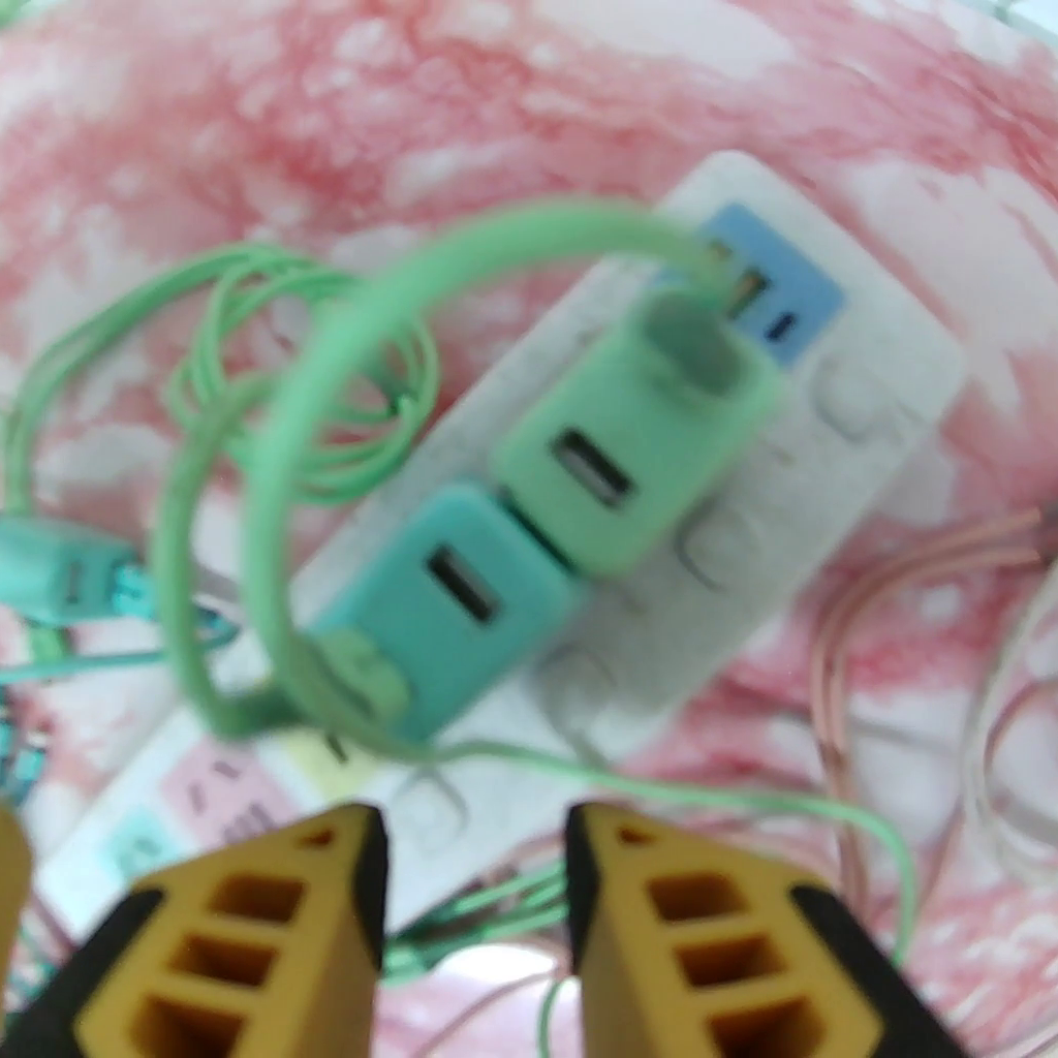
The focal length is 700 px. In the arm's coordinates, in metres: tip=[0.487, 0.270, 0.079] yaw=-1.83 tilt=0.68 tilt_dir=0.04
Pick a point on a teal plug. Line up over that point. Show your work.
Teal plug: pixel (57, 570)
Where the gripper would land: (539, 778)
Offset right in the image ≈ -0.126 m
Offset up in the image ≈ 0.043 m
Image right, in the arm's axes = (cos(yaw), sin(yaw)) = (cos(-1.83), sin(-1.83)) = (-0.256, -0.967)
Image up, in the arm's axes = (-sin(yaw), cos(yaw)) = (0.967, -0.256)
Move = offset right * image right + offset up * image up = -0.126 * (-0.256, -0.967) + 0.043 * (0.967, -0.256) = (0.074, 0.111) m
Goal = tip + move = (0.487, 0.270) + (0.074, 0.111) = (0.561, 0.381) m
Distance to move = sqrt(0.074^2 + 0.111^2) = 0.133 m
Lined up to begin with (within 0.02 m)? 0.133 >= 0.02, so no
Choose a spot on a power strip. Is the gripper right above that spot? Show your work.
Power strip: pixel (874, 369)
Where the gripper would land: (539, 778)
Offset right in the image ≈ 0.074 m
Offset up in the image ≈ 0.081 m
Image right, in the arm's axes = (cos(yaw), sin(yaw)) = (cos(-1.83), sin(-1.83)) = (-0.256, -0.967)
Image up, in the arm's axes = (-sin(yaw), cos(yaw)) = (0.967, -0.256)
Move = offset right * image right + offset up * image up = 0.074 * (-0.256, -0.967) + 0.081 * (0.967, -0.256) = (0.059, -0.092) m
Goal = tip + move = (0.487, 0.270) + (0.059, -0.092) = (0.546, 0.178) m
Distance to move = sqrt(0.059^2 + (-0.092)^2) = 0.109 m
Lined up (within 0.02 m)? 0.109 >= 0.02, so no
